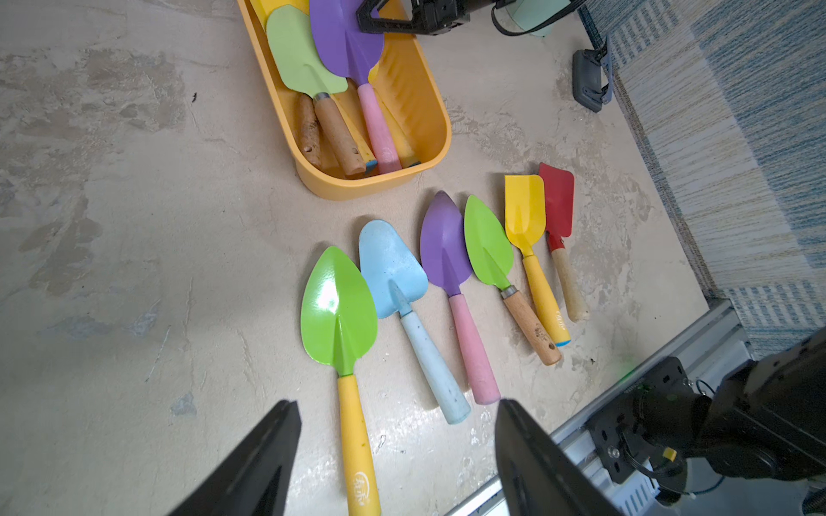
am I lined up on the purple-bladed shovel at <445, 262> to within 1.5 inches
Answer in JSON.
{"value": false}
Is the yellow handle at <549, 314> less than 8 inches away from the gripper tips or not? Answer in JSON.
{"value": false}
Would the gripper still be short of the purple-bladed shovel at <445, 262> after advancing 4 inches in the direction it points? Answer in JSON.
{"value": true}
